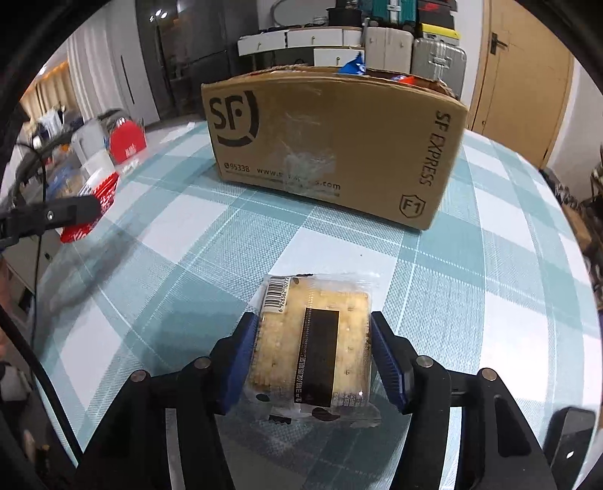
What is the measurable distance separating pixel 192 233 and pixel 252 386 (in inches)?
5.51

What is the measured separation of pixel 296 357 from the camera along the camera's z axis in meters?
0.094

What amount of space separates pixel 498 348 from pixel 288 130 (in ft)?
0.658

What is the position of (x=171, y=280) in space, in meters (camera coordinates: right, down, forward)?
(-0.104, 0.015, 0.148)

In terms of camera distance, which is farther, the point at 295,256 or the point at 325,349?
the point at 295,256

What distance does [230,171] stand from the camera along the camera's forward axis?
19.3cm

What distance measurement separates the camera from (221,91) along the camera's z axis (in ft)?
0.414

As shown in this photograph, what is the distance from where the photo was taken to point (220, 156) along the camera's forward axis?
18.3 centimetres

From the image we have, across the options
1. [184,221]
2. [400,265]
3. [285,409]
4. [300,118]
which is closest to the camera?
[285,409]

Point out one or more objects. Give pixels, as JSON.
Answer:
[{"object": "clear-wrapped cracker pack", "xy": [313, 351]}]

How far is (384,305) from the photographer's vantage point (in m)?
0.132

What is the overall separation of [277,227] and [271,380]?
115mm

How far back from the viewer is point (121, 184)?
263 mm

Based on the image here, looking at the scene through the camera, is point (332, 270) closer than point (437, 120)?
No

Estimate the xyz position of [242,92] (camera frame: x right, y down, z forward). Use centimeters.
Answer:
(-4.8, -11.6, 12.3)

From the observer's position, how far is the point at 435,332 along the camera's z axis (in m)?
0.119

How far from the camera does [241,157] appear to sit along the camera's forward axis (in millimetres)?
173

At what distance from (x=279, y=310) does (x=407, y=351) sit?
0.062m
